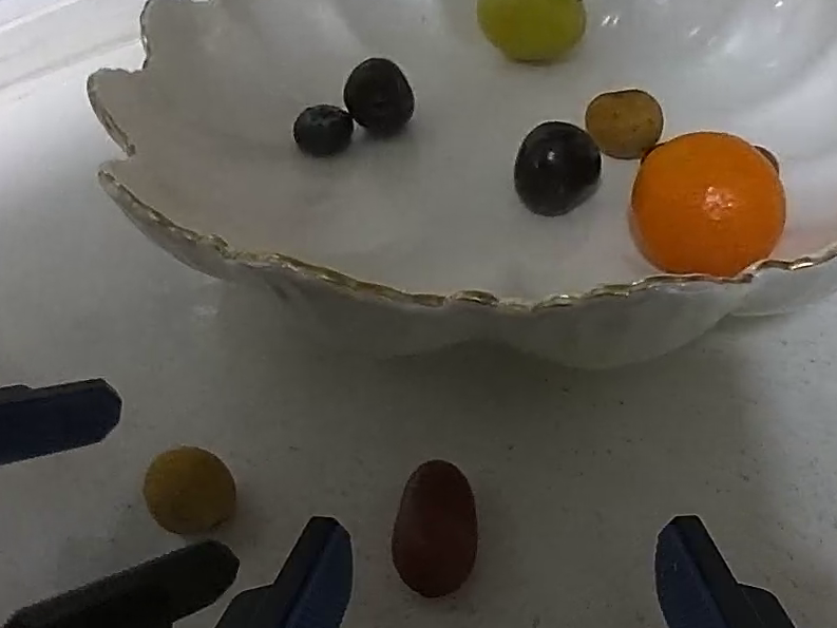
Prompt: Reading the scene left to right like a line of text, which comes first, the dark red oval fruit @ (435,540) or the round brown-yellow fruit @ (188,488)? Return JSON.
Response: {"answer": "the round brown-yellow fruit"}

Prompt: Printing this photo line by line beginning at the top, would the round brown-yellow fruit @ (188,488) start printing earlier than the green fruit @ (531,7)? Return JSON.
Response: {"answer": "no"}

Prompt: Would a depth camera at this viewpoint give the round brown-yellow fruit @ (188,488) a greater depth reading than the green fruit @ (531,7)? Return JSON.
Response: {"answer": "no"}

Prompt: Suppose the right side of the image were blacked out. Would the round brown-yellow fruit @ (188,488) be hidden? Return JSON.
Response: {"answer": "no"}

